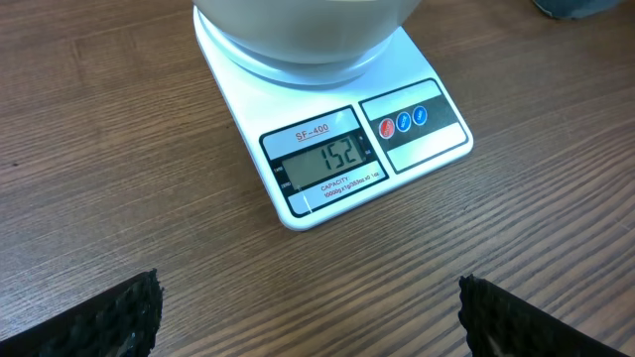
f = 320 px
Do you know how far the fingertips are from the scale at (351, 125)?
13.7 cm

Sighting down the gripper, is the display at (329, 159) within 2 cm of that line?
Yes

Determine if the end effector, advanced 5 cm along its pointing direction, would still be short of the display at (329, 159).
Yes

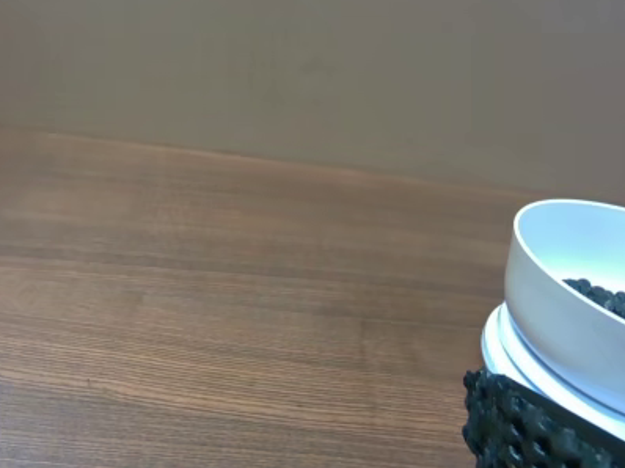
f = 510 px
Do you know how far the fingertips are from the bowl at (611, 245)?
37.3 cm

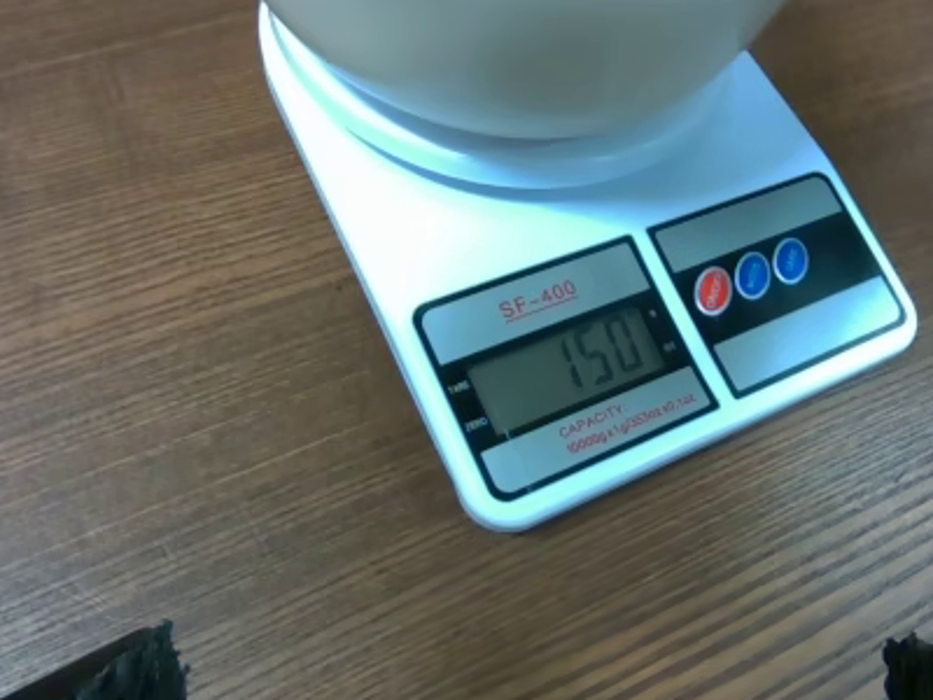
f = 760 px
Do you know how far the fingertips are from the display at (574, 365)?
11.5 cm

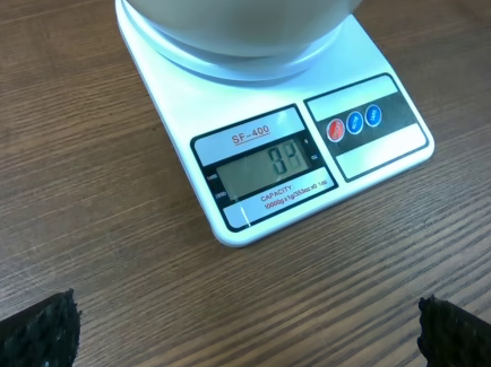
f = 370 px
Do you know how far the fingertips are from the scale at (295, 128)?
13.8 cm

